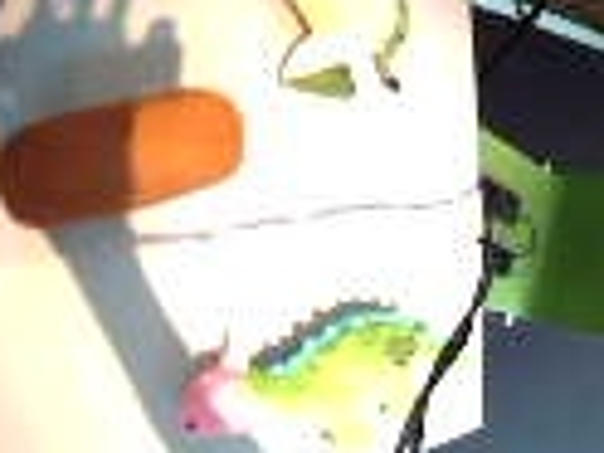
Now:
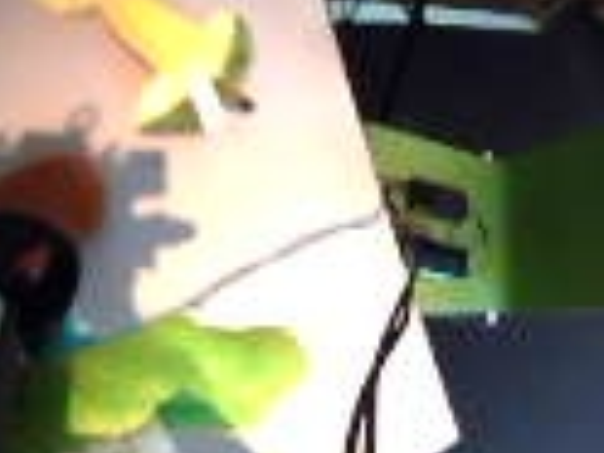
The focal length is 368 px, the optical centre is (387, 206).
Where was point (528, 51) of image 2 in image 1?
[596, 70]
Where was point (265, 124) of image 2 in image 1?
[405, 107]
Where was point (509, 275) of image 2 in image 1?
[540, 286]
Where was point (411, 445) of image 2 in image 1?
[442, 426]
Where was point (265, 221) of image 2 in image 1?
[379, 199]
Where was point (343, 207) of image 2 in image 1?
[446, 201]
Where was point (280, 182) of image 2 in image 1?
[399, 165]
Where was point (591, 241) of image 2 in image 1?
out of view
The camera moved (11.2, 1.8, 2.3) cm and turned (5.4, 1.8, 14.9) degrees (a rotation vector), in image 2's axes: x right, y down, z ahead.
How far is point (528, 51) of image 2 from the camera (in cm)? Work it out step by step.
Same point in image 1: (596, 70)
Lens distortion: too large to triangulate
Depth ≈ 197.7 cm
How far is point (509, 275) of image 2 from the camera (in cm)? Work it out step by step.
Same point in image 1: (540, 286)
Lens distortion: too large to triangulate
Depth ≈ 88.3 cm
